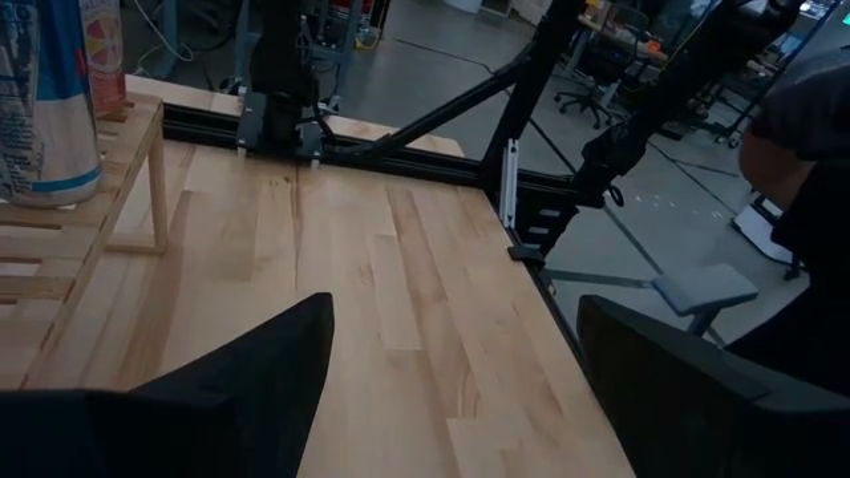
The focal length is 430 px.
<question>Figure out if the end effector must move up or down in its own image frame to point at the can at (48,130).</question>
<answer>Up.</answer>
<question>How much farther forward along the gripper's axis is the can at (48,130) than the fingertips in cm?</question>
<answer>Around 12.5 cm.</answer>
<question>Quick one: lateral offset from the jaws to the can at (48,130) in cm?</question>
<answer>Left 20.3 cm.</answer>
